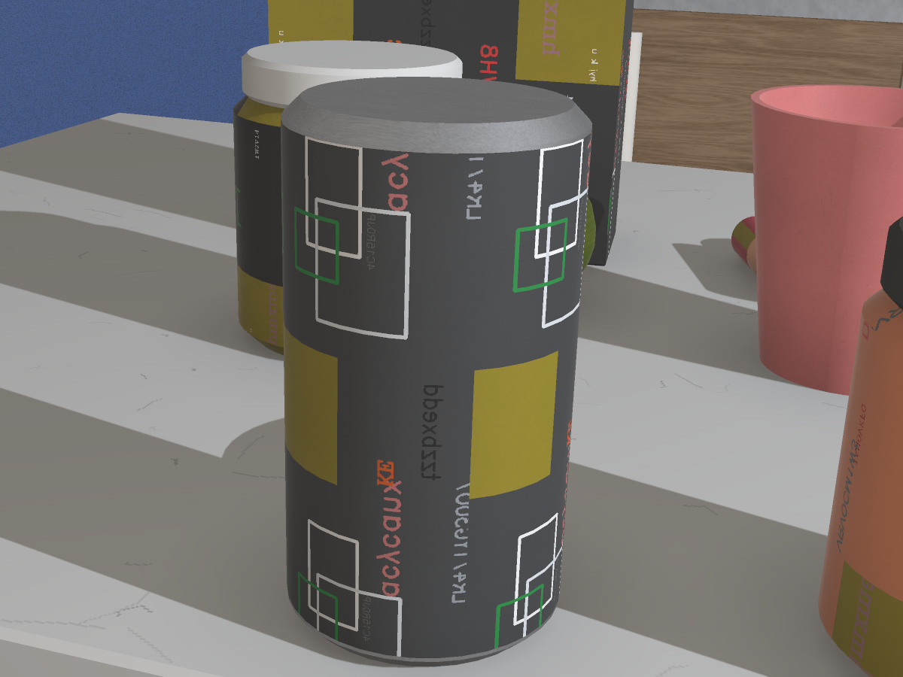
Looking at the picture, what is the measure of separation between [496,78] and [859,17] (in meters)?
3.090

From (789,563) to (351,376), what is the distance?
141 mm

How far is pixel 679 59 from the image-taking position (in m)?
1.776

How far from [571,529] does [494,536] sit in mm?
78

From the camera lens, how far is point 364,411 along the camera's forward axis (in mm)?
263

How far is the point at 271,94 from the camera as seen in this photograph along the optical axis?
43.1 cm

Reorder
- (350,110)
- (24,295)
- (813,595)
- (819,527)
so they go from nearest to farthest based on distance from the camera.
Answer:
(350,110) → (813,595) → (819,527) → (24,295)

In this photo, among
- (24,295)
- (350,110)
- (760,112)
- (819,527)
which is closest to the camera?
(350,110)

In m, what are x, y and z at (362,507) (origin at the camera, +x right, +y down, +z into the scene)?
(-0.019, 0.036, 0.271)

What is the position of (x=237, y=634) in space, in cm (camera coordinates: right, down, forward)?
(-4.9, 6.8, 29.6)

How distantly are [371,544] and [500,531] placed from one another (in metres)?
0.028

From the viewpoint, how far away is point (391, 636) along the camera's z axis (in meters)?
0.279

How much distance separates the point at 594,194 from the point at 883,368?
1.043ft

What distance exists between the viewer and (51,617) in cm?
29.9

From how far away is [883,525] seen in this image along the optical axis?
26.9 centimetres

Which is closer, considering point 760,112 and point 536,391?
point 536,391

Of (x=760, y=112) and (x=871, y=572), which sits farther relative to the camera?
(x=760, y=112)

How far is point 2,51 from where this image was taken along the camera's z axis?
3.465 m

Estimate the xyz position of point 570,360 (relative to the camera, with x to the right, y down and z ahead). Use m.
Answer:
(0.026, 0.005, 0.278)

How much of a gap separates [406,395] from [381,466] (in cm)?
1.7

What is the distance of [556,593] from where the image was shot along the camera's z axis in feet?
0.987

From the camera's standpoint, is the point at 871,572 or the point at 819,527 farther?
the point at 819,527

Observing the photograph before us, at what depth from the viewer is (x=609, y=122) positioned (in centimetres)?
56.2
